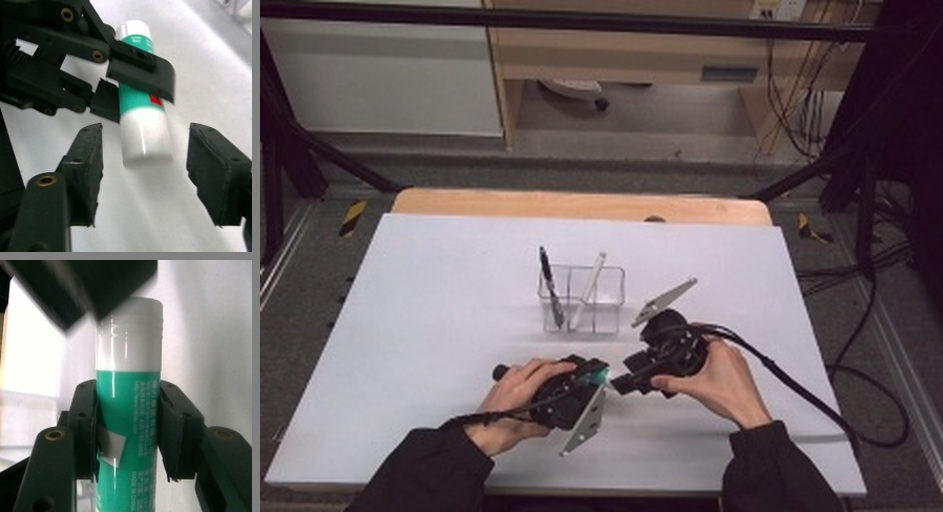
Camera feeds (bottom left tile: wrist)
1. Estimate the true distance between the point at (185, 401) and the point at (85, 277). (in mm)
52 mm.
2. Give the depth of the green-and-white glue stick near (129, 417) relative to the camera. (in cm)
7.5 cm.
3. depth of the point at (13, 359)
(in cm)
39.4 cm.
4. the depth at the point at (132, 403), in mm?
74 mm.
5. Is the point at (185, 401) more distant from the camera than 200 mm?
No.
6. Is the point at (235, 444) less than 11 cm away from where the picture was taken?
Yes.
